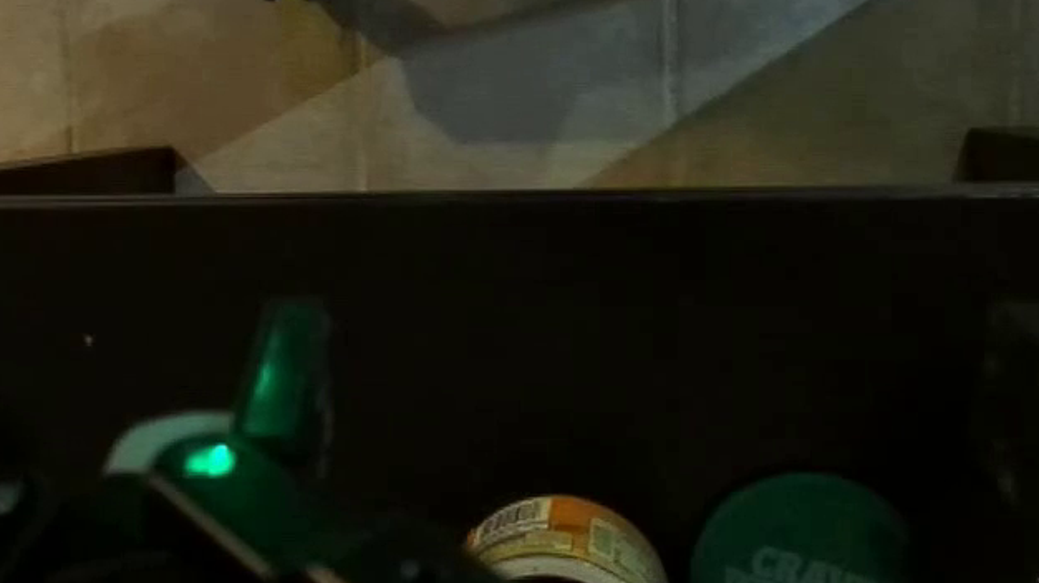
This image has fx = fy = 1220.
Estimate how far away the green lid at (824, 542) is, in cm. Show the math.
True size ≈ 7.3 cm
Edges: (696, 542), (907, 542)
Size in pixels = 907 - 696 = 211 px
Distance = focal length * true size / size in pixels = 1220 * 7.3 / 211 = 42.2 cm
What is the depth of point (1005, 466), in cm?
15.5
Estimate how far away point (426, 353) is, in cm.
46.1
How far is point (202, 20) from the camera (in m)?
1.230
